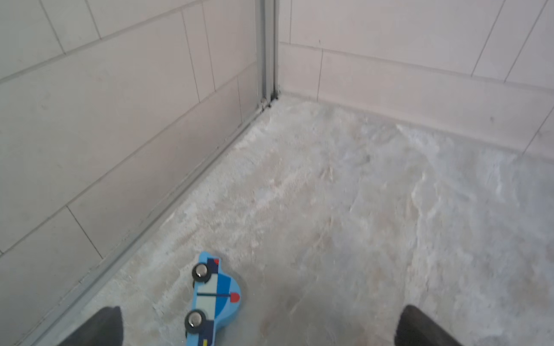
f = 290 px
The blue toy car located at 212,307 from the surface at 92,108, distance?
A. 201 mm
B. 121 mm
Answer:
A. 201 mm
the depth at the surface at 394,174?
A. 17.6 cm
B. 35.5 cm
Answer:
B. 35.5 cm
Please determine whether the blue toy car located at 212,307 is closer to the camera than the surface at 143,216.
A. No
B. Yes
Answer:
B. Yes
